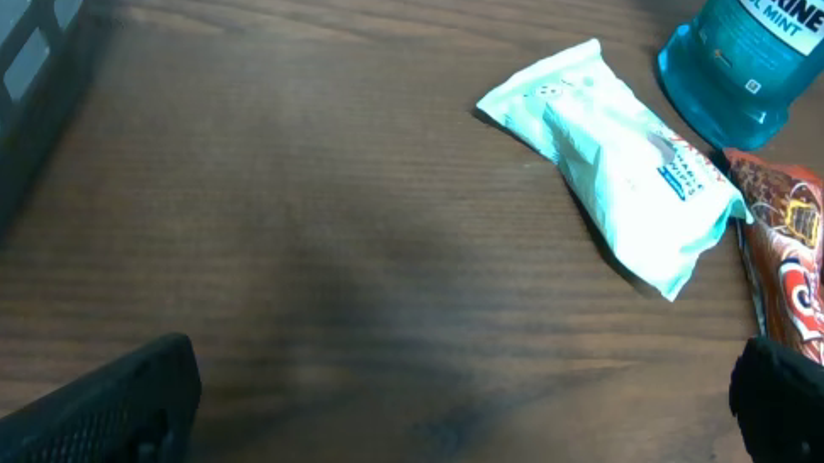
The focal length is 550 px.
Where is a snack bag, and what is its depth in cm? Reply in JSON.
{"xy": [658, 197], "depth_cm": 22.9}
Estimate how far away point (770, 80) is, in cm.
25.9
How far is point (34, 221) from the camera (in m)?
0.202
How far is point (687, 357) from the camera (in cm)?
22.4
